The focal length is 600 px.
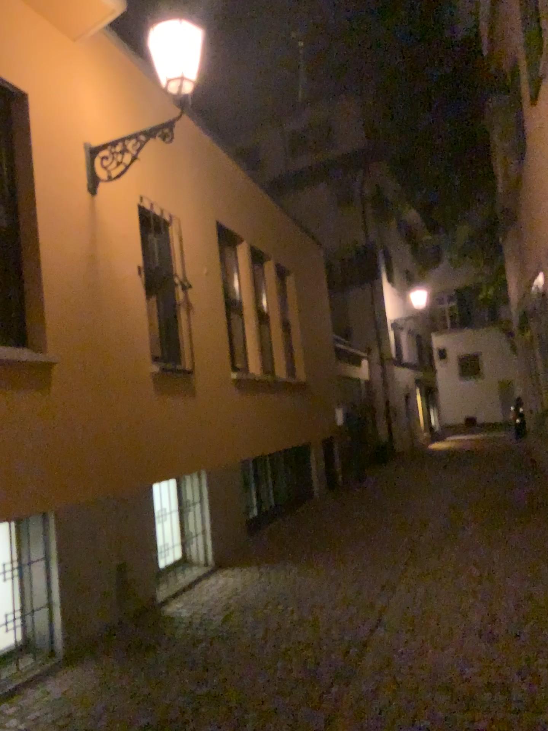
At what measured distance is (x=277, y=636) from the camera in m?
4.01

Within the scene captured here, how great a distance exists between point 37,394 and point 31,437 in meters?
0.30

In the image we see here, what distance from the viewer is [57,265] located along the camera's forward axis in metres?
4.55

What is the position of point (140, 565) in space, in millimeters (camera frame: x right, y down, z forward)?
(-1102, 1723, 4965)

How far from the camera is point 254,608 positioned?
4609 millimetres

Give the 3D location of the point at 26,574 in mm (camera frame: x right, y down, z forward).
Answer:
(-1636, 1432, 3965)

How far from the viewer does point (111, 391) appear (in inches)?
193

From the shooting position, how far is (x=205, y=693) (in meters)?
3.49

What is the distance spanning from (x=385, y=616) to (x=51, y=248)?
370 cm

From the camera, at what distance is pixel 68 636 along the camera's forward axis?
4164 millimetres

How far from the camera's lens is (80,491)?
4418 mm

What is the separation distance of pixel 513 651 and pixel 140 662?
2.29 metres

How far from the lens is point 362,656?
12.1 ft

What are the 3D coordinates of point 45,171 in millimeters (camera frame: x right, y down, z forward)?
(-1767, -1449, 4660)

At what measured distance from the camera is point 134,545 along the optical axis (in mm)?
4930
